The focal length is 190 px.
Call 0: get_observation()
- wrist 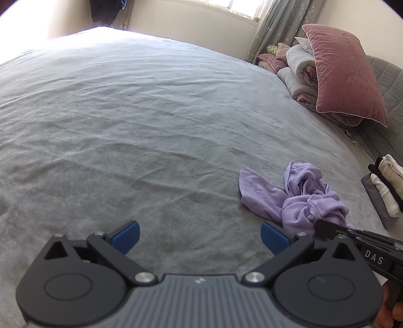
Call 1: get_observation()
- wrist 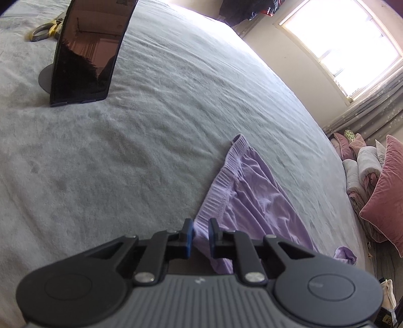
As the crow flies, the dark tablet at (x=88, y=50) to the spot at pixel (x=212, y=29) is 998 millimeters.
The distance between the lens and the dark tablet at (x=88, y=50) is 138 millimeters.
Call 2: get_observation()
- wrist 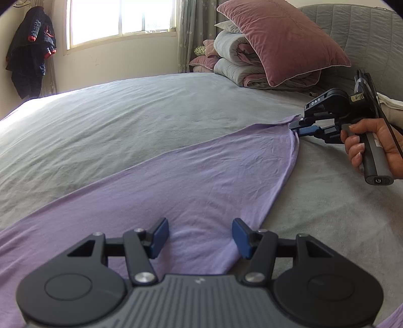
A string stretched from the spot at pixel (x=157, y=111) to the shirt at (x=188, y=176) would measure 281 millimeters.
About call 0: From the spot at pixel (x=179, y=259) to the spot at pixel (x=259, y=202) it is 128 millimeters.
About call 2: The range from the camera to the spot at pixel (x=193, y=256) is 138 millimeters.
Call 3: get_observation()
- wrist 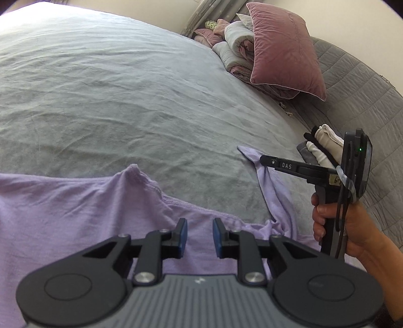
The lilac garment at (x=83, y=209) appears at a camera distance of 136 millimeters.
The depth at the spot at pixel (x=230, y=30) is 923 millimeters.
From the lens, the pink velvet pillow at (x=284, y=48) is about 679 millimeters away.
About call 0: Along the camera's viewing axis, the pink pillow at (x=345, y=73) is 572 millimeters out.
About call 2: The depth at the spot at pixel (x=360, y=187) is 207 millimeters.
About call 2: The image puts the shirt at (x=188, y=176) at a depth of 222 millimeters.
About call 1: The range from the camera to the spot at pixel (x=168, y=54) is 337 millimeters.
